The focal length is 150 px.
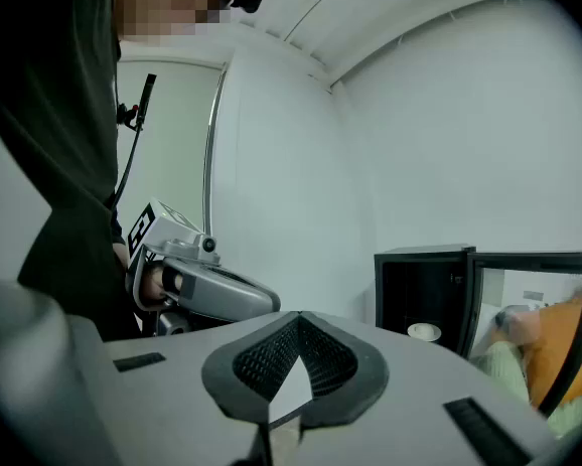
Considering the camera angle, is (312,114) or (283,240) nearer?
(283,240)

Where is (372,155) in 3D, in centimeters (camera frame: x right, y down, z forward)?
(63.4, -62.3, 104.5)

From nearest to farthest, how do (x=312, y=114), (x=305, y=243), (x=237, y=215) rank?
1. (x=237, y=215)
2. (x=305, y=243)
3. (x=312, y=114)

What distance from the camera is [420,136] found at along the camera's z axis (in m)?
0.739

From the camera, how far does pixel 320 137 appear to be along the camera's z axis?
1027mm

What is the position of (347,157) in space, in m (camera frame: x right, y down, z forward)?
(0.477, -0.649, 1.176)

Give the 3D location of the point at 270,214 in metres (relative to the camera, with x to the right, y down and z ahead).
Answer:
(-0.100, -0.088, 0.729)

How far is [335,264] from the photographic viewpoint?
913 millimetres

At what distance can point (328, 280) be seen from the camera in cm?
86.4

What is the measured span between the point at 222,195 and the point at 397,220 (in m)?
1.072

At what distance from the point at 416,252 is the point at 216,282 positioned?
641mm

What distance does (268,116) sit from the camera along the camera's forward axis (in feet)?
2.645

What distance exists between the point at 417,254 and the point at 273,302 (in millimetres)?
584

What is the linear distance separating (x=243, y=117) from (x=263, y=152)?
0.249 meters

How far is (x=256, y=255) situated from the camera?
0.662 m

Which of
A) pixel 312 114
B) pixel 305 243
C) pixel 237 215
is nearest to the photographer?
pixel 237 215

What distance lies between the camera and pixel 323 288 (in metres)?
0.834

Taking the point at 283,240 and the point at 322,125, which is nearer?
the point at 283,240

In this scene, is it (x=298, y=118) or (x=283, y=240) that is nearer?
(x=283, y=240)

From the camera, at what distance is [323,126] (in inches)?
42.42

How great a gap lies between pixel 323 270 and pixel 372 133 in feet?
3.780

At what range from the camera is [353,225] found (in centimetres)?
106.4

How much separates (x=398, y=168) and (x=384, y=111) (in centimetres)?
53.7
